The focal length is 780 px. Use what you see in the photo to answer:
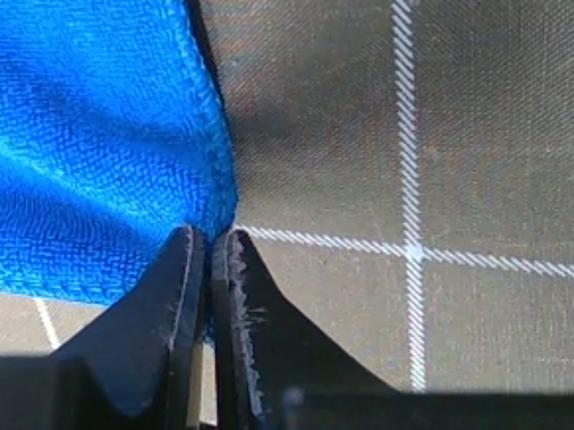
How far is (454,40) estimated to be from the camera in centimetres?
12.7

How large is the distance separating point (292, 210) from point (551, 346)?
2.27 inches

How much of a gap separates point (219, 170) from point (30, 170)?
4.3cm

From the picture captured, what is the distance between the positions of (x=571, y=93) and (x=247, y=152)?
62 mm

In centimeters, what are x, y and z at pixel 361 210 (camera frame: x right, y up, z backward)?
(1.5, 0.1, -15.5)

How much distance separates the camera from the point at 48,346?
0.223m

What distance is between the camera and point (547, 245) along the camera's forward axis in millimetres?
146

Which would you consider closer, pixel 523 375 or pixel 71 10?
pixel 71 10

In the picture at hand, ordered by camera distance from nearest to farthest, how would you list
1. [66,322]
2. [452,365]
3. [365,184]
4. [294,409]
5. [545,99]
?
[294,409] < [545,99] < [365,184] < [452,365] < [66,322]

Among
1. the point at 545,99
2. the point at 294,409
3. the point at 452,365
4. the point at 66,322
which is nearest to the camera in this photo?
the point at 294,409

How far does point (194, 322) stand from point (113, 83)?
7.0cm

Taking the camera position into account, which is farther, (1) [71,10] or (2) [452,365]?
(2) [452,365]

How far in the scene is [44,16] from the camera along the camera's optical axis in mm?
144

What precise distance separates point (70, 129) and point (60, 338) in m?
0.085

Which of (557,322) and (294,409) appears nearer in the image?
(294,409)

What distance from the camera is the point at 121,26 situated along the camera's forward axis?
14.1 centimetres

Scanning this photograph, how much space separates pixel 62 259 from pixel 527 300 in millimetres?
96

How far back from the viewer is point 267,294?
0.346 feet

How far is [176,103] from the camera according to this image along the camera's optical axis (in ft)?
0.484

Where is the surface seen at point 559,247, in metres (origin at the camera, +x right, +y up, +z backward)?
(0.049, -0.006, -0.145)

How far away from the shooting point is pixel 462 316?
0.163m

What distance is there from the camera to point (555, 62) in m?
0.124

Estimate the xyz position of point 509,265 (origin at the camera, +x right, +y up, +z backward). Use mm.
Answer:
(42, -9, -151)
